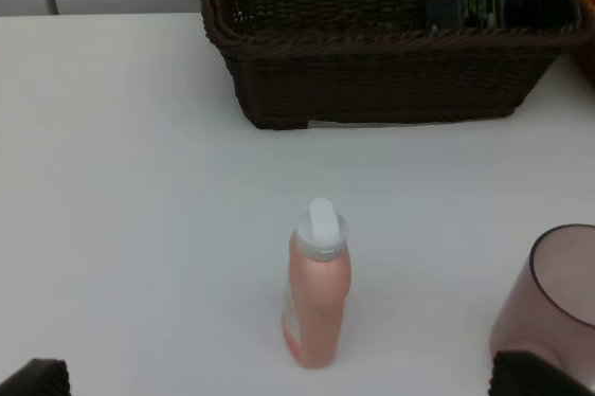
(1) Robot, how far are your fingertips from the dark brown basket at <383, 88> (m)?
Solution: 0.406 m
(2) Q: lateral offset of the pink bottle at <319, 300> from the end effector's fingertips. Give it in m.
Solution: 0.029 m right
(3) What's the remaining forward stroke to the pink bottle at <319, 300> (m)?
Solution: 0.198 m
